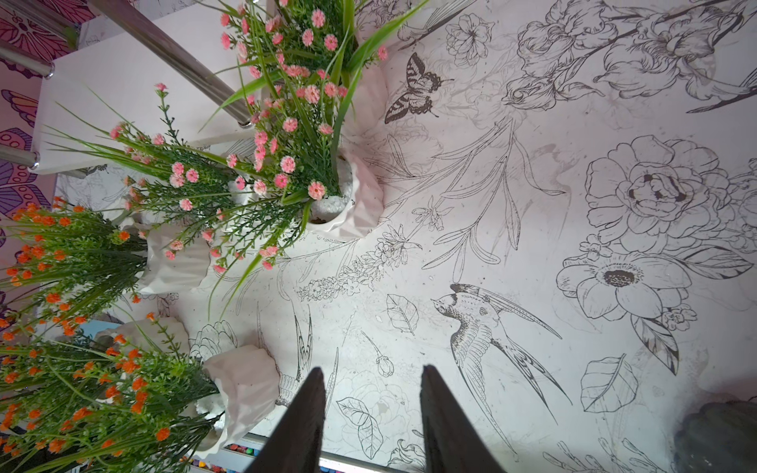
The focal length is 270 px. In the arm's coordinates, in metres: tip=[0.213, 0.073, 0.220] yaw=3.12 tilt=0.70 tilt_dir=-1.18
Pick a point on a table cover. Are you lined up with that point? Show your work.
Table cover: at (532, 245)
Spot straight below the gripper: (435, 314)
Gap right in the image: about 0.102 m
Gap up in the image: about 0.069 m
Image right, in the arm's axes = (cos(yaw), sin(yaw)) = (cos(3.12), sin(3.12)) = (-1.000, 0.022)
Image up, in the arm's axes = (-sin(yaw), cos(yaw)) = (-0.022, -1.000)
Move = gap right * image right + gap up * image up = 0.102 * (-1.000, 0.022) + 0.069 * (-0.022, -1.000) = (-0.104, -0.067) m
Goal = tip + move = (0.213, 0.073) + (-0.104, -0.067) = (0.109, 0.006) m
Distance to move = sqrt((-0.104)^2 + (-0.067)^2) = 0.124 m
Lined up (within 0.02 m)? 0.124 >= 0.02, so no
